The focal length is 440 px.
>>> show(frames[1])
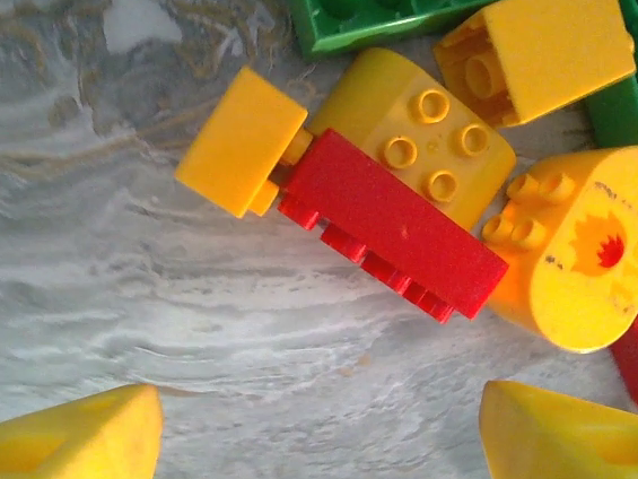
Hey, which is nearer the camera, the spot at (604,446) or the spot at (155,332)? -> the spot at (604,446)
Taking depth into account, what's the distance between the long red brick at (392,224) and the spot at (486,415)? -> 50 millimetres
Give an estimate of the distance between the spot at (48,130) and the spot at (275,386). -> 105 millimetres
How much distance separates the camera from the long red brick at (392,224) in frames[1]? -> 116 millimetres
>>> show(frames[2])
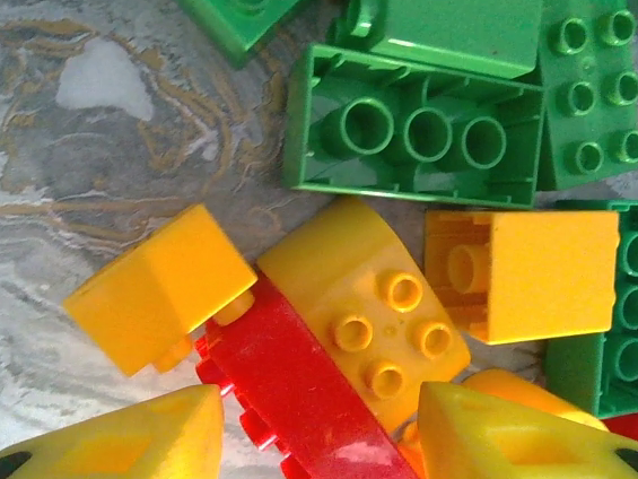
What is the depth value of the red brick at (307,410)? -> 96 millimetres
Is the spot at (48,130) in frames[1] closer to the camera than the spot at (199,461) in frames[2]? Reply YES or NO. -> NO
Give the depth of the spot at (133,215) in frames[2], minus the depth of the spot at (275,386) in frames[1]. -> -38 millimetres
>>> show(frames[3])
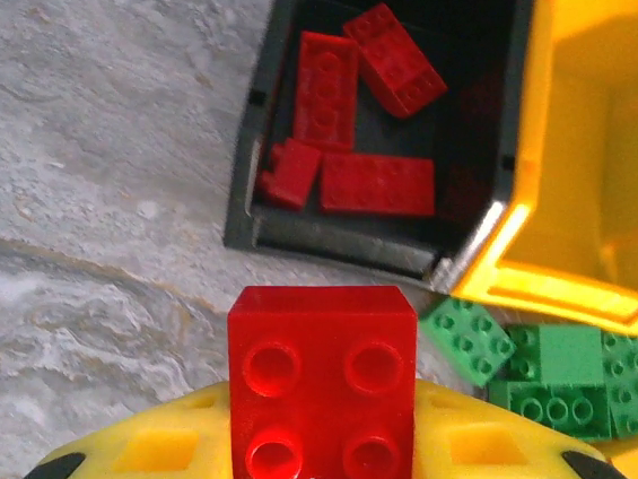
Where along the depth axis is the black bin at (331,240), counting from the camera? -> 217 millimetres
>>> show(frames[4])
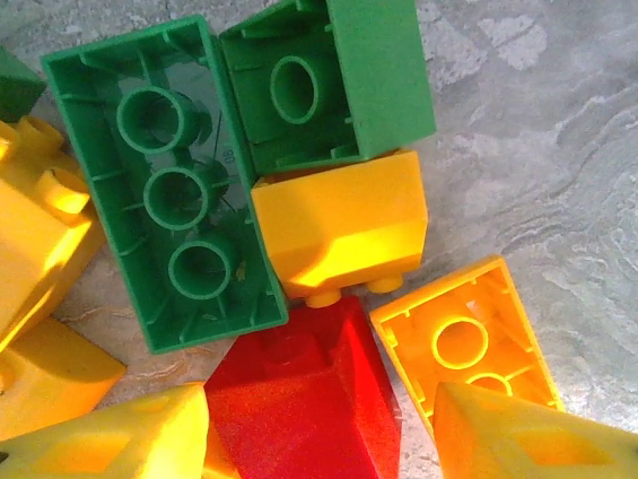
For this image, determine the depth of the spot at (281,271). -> 90 millimetres
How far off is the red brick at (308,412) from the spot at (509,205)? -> 74 millimetres
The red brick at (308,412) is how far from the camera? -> 87 millimetres
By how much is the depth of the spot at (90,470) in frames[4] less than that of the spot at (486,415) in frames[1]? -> 24 millimetres
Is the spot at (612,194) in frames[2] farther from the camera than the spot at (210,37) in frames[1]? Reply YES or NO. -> YES
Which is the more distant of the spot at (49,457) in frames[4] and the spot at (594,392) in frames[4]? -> the spot at (594,392) in frames[4]
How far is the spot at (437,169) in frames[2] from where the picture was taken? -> 126 millimetres
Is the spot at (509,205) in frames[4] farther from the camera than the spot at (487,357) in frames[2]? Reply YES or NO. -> NO
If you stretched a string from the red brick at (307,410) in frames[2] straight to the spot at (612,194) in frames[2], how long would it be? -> 130 millimetres
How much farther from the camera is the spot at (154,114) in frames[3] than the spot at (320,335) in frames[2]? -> 145 millimetres
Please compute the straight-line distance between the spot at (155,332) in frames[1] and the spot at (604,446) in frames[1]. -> 119 millimetres
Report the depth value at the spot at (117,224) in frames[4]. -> 92 millimetres
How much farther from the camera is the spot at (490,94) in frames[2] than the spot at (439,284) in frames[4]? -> 21 millimetres
